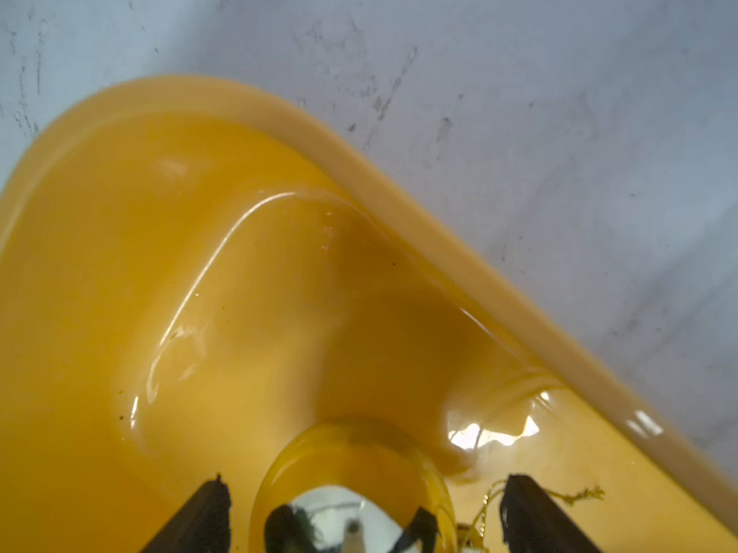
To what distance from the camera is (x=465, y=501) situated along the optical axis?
0.448 feet

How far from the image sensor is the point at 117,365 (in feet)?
0.47

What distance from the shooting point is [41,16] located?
5.54 inches

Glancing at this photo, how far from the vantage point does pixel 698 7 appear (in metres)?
0.10

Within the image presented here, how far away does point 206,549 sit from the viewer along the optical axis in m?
0.08

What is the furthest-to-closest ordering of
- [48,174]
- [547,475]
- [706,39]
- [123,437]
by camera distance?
[123,437] → [547,475] → [706,39] → [48,174]

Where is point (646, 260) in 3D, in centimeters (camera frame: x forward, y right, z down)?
(11.5, 8.1, -0.4)

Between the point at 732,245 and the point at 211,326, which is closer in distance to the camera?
the point at 732,245

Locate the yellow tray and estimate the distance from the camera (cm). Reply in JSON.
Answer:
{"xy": [53, 298], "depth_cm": 10.0}

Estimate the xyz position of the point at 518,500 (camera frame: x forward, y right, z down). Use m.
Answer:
(0.088, 0.034, 0.047)

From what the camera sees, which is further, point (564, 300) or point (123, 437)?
point (123, 437)

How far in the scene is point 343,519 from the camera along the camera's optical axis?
102 mm

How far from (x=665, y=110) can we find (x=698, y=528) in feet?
0.39

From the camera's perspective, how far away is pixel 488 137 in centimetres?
11.8

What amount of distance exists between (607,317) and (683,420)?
3.8 cm

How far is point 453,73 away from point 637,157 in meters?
0.06

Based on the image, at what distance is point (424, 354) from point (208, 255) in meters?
0.08

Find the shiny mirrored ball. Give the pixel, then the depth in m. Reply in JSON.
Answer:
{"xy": [355, 546], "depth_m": 0.100}

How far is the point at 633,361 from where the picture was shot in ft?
0.40
